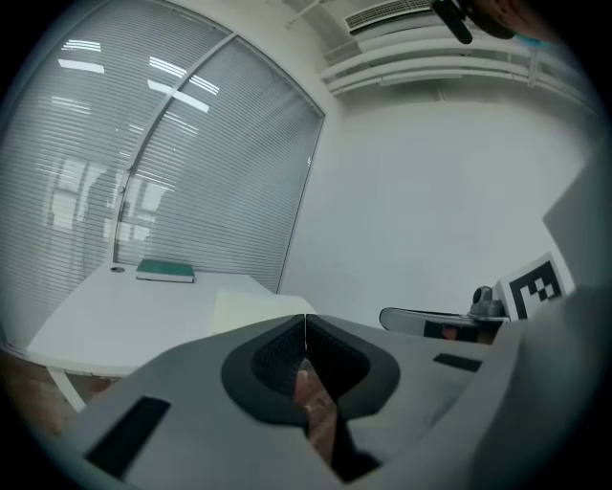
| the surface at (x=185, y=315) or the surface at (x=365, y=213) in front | the surface at (x=185, y=315) |
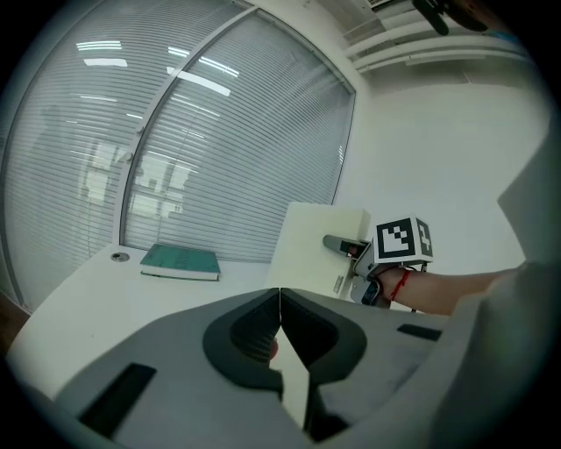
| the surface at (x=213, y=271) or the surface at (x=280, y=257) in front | the surface at (x=280, y=257) |
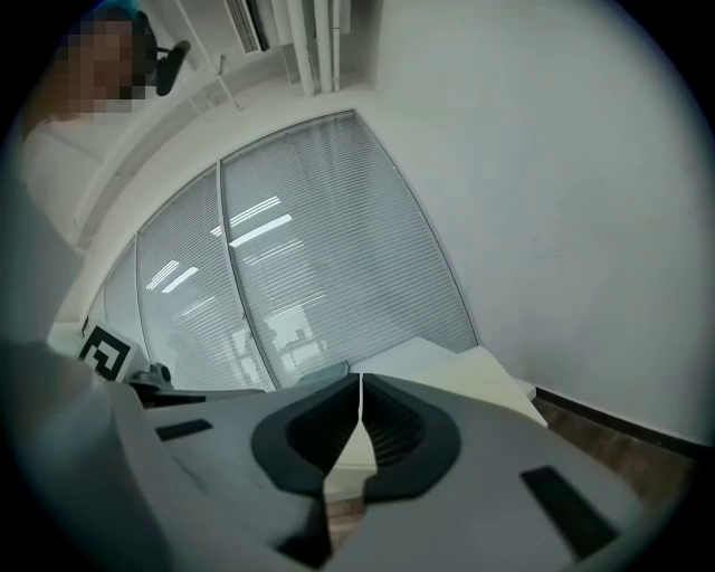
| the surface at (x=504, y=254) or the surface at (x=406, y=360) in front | the surface at (x=406, y=360) |
